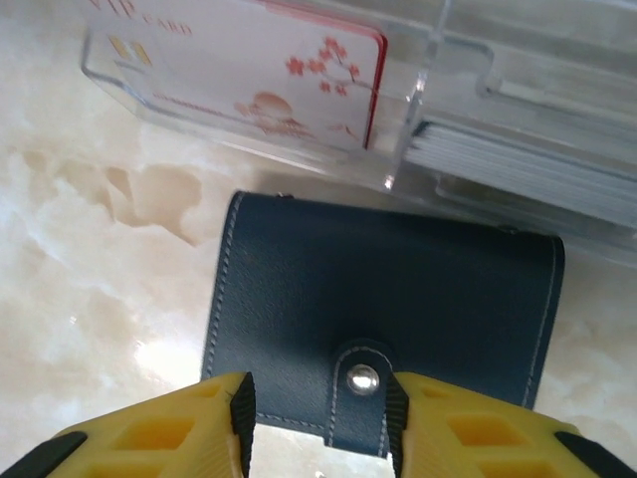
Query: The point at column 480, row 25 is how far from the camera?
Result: That's 131 millimetres.
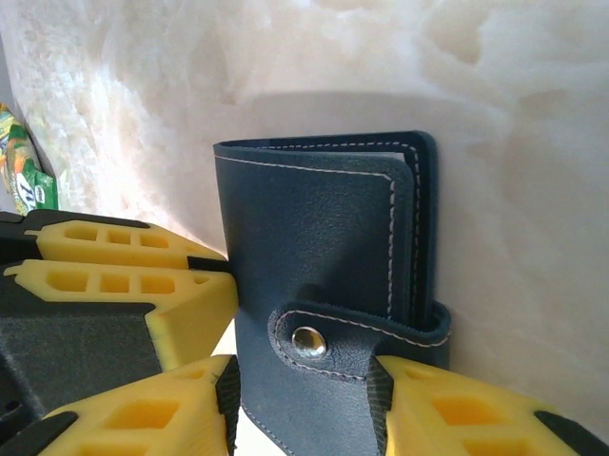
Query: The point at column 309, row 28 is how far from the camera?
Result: That's 104 millimetres.
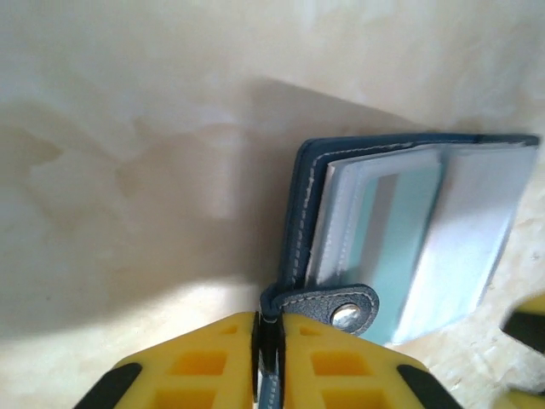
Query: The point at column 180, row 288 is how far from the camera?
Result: That's 101 millimetres.
